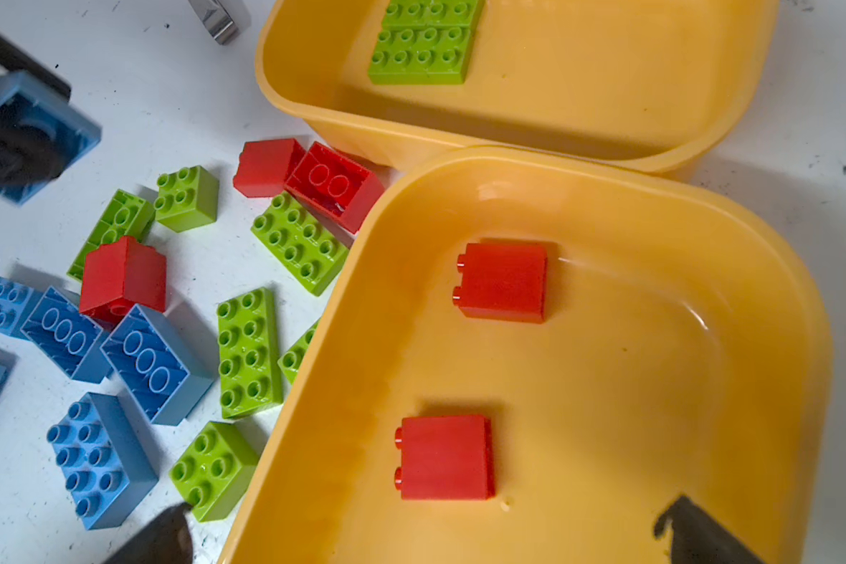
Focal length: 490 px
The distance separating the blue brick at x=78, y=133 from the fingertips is 197 millimeters.
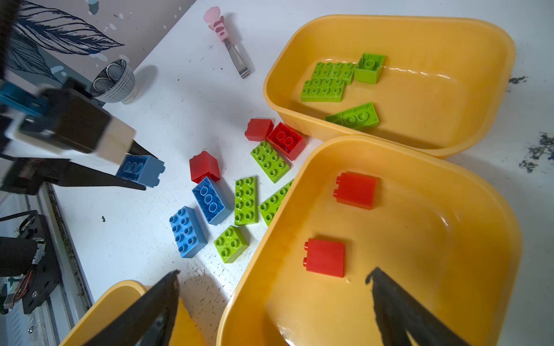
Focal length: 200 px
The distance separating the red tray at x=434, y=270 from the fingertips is 184 millimeters.
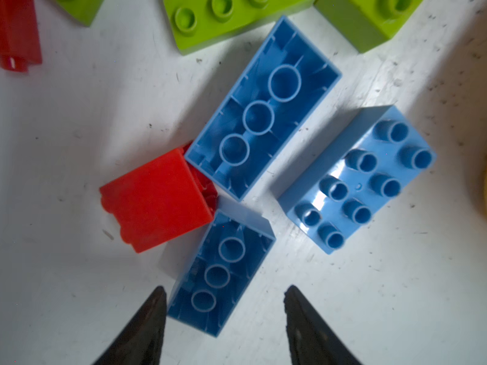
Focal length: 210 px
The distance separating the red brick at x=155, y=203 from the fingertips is 50 millimeters.
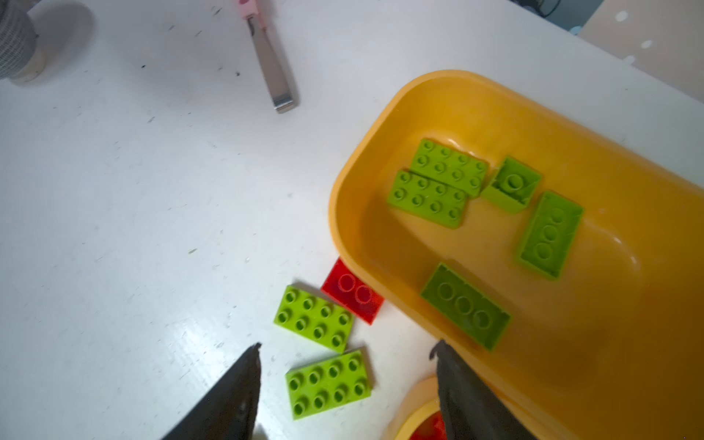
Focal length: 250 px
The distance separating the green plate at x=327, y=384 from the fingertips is 126 millimeters.
